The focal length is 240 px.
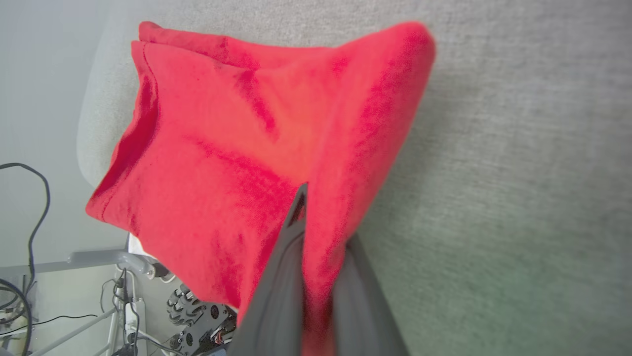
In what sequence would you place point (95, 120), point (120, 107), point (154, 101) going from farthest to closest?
point (95, 120) > point (120, 107) > point (154, 101)

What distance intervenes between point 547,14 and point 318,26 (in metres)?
0.103

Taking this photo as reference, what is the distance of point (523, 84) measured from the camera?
8.6 cm

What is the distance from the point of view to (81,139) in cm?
37.5

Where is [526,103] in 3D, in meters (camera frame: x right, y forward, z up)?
(0.077, 0.086, 0.026)

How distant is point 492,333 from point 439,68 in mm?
109

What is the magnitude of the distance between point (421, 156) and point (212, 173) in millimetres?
123

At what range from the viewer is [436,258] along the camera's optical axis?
102 mm

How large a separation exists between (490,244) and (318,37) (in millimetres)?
132

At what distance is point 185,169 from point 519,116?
185 millimetres

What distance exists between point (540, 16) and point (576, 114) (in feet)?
0.128

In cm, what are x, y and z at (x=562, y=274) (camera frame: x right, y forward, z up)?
(8.6, 7.9, -3.5)

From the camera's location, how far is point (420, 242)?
105mm

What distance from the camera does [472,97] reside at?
0.311 ft

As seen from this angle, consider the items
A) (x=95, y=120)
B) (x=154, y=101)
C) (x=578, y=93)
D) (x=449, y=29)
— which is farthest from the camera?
(x=95, y=120)

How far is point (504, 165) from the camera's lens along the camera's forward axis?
0.291 feet

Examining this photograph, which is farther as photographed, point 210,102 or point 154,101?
point 154,101

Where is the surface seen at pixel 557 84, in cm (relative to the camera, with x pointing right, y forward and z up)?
(8.5, 8.1, 3.2)

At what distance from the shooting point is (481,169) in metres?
0.093

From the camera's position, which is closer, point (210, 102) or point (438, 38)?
point (438, 38)

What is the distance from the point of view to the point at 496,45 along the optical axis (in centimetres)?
9.1

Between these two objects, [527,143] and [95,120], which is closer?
[527,143]

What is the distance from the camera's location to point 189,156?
0.169 meters
